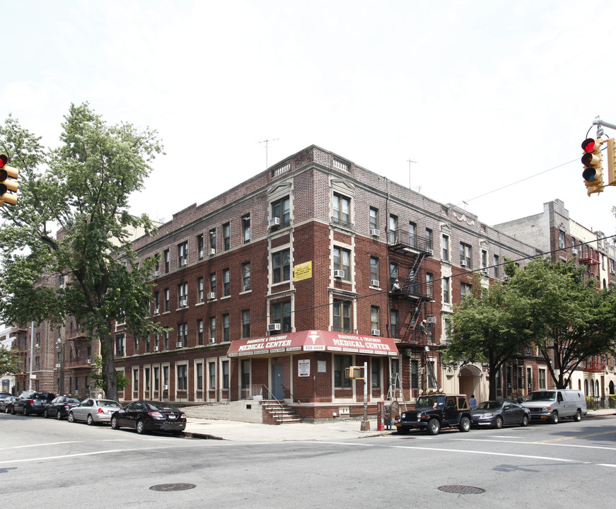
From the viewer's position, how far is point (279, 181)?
32.4 meters

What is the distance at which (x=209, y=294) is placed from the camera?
123 feet

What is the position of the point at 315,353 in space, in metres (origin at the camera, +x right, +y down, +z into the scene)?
(0.36, 5.03, 28.78)

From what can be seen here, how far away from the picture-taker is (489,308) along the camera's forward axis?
32.0 meters

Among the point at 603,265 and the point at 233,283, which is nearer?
the point at 233,283

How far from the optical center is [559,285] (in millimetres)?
32438

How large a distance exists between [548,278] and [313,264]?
43.9 feet

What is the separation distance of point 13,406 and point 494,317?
111ft

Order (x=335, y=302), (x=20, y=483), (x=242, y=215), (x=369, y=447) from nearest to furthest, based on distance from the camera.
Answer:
1. (x=20, y=483)
2. (x=369, y=447)
3. (x=335, y=302)
4. (x=242, y=215)

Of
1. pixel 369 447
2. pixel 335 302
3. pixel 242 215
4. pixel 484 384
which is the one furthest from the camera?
pixel 484 384

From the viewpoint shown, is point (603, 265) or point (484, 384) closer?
point (484, 384)

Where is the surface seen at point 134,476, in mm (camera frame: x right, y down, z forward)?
(-3549, 4523, 11609)

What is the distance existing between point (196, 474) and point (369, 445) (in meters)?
7.99

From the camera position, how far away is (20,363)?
72.9 meters

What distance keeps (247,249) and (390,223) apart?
8.86 m

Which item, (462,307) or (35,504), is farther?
(462,307)

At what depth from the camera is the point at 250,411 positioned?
30.0 m

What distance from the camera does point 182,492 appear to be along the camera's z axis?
31.7ft

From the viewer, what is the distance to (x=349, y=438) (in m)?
21.9

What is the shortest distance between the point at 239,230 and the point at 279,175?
16.2 feet

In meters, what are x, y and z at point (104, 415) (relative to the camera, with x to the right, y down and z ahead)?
(-10.33, 8.16, 28.86)

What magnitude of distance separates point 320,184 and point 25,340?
5950 centimetres

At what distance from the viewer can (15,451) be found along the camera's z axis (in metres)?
17.0
